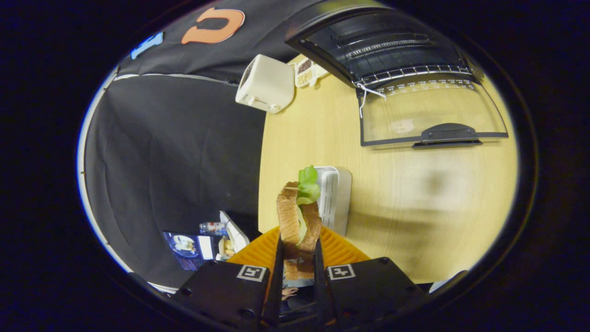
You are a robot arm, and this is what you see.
Query: Of the white toaster and the surface at [247, 65], which one is farther from the camera? Answer in a sentence. Write 'absent' for anything that's not in the picture.
Result: The more distant is the surface at [247, 65].
Query: Less than 30 cm from the camera: is that where the surface at [403, 114] is?
Result: yes
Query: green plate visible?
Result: no
Query: What distance separates the orange ribbed plate near [341, 249] from the camera? Tell me briefly. Write 'absent' for anything that's not in the picture.
Result: Around 9.3 cm.
Query: Does the surface at [415, 160] lie beyond 7.2 cm of the camera?
Result: yes
